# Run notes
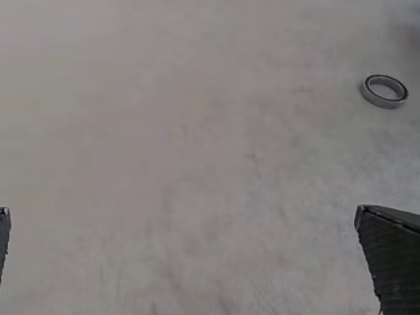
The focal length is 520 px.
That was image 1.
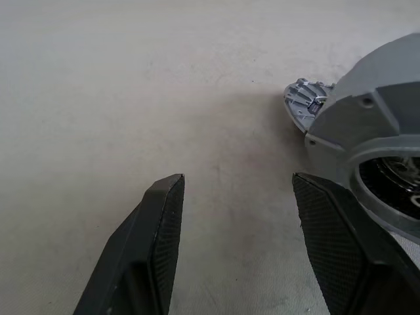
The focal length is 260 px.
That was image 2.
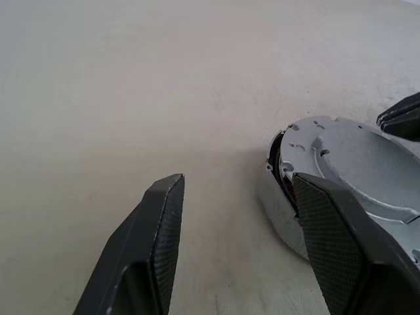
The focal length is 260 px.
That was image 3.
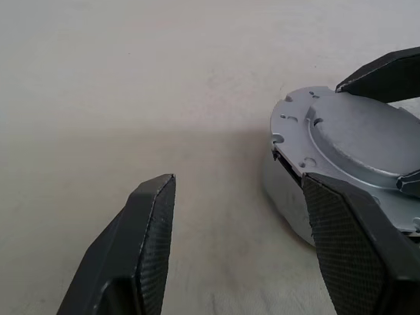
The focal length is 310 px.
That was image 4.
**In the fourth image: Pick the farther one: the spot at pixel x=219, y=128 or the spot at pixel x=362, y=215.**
spot at pixel x=219, y=128

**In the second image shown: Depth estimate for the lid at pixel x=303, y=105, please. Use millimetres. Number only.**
172

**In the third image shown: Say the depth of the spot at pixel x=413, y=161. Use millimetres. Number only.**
137

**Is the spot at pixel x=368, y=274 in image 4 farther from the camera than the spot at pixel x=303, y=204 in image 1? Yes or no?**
No

